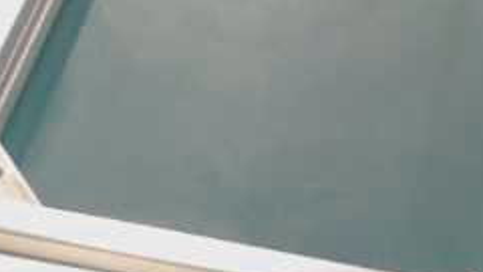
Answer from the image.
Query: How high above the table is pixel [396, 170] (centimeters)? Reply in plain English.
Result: Its height is 0.0 cm.
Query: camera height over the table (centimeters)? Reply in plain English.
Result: It's 29.4 cm up.
